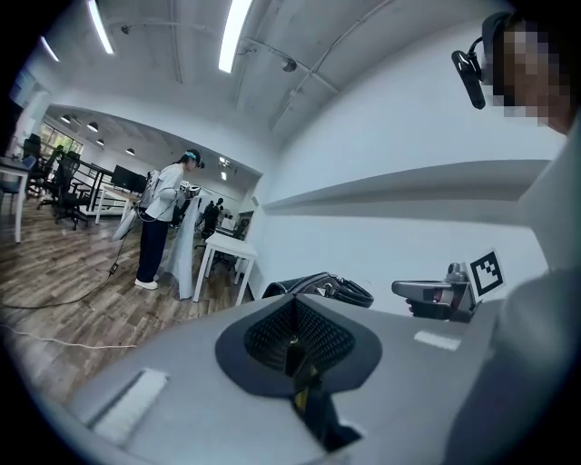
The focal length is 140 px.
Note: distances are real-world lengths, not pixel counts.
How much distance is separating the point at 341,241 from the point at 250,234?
82.03 inches

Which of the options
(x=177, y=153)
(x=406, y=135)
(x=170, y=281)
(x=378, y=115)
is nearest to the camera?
(x=406, y=135)

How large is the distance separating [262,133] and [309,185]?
2.295 metres

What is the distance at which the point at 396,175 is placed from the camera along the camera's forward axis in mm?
521

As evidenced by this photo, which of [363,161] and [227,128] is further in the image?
[227,128]

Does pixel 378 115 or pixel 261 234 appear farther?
pixel 261 234

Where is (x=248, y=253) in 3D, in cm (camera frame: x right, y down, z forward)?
(-49.7, 28.1, 150.0)

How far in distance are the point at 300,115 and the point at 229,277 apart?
3169 mm

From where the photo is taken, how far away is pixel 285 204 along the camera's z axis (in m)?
1.868

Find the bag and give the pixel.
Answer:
[320, 285]

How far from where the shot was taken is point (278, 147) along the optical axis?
273.3 cm

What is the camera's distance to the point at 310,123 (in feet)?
6.009

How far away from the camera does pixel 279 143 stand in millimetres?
2738

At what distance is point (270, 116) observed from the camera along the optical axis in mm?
2386

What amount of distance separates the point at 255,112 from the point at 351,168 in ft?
9.331

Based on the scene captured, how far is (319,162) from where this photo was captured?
1.191 meters

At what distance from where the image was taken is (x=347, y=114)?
1.041m

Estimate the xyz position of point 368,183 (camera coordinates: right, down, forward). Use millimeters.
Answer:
(429, -256, 693)
